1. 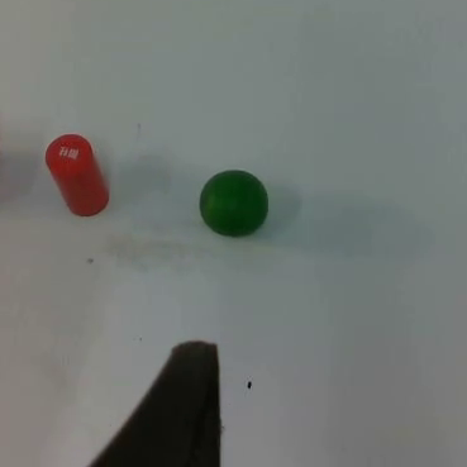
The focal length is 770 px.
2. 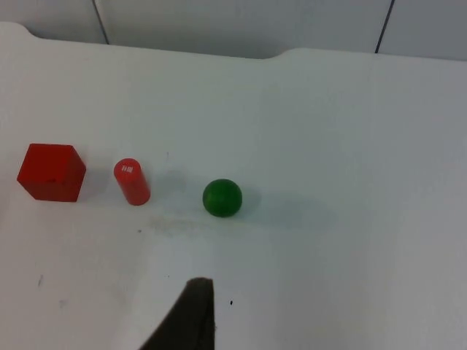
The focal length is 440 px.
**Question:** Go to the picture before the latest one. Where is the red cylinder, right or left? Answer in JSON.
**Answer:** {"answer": "left"}

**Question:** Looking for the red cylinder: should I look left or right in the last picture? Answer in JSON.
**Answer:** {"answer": "left"}

